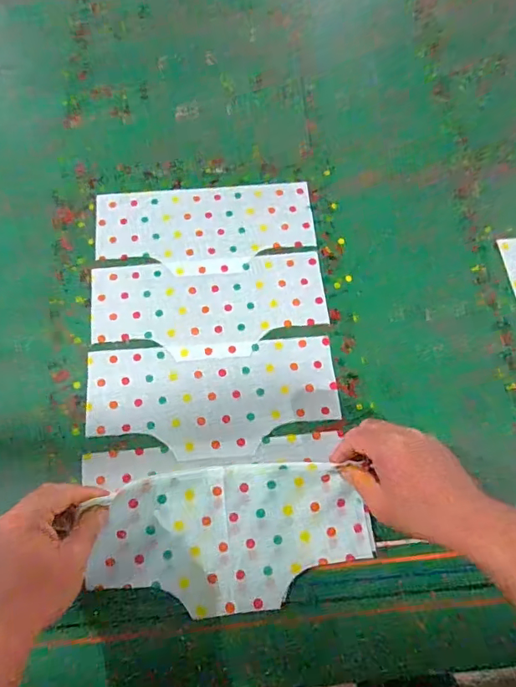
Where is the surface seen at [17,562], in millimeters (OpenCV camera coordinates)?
(-197, 180, 374)

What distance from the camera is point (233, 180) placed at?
714 millimetres

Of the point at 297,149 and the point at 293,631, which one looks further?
the point at 297,149

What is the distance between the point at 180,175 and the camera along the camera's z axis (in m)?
0.710

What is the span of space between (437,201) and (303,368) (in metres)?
0.316

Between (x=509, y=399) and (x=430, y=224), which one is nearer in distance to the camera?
(x=509, y=399)

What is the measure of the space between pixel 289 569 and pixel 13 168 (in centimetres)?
65.8

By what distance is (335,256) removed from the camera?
65.4 centimetres

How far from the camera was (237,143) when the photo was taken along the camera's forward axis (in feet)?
2.433

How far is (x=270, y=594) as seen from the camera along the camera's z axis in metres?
0.467

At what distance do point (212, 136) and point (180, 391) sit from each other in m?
0.415

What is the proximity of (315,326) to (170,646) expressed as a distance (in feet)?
1.246

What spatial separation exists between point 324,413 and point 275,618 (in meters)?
0.220

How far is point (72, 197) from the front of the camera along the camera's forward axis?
67.6 centimetres

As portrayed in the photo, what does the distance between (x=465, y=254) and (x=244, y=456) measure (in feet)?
1.303

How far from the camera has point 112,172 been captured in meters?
0.694

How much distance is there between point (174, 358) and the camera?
22.55 inches

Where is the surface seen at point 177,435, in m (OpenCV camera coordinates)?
(-0.090, 0.104, 0.531)

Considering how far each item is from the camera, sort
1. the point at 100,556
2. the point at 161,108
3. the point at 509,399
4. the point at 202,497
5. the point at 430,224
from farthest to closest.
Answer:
1. the point at 161,108
2. the point at 430,224
3. the point at 509,399
4. the point at 202,497
5. the point at 100,556

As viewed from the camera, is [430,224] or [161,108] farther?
[161,108]

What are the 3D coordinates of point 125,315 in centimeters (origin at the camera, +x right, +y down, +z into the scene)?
(-16.5, -3.4, 59.7)

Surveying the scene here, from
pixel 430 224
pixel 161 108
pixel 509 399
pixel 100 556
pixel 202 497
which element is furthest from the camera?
pixel 161 108

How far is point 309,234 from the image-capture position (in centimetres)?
66.0
